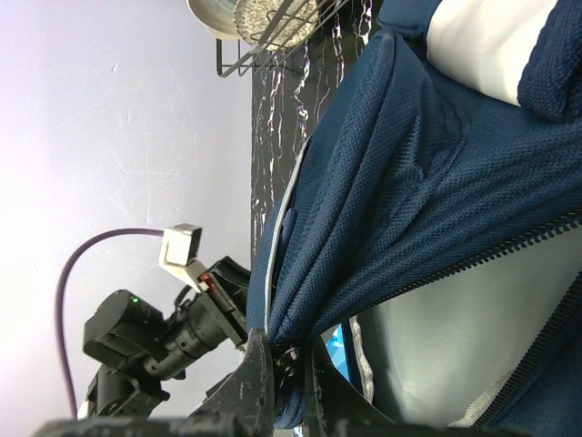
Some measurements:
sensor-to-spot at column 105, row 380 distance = 400 mm
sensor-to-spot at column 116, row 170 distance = 701 mm
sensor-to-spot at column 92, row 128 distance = 668 mm
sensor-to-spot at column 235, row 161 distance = 797 mm
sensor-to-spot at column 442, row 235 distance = 107 mm
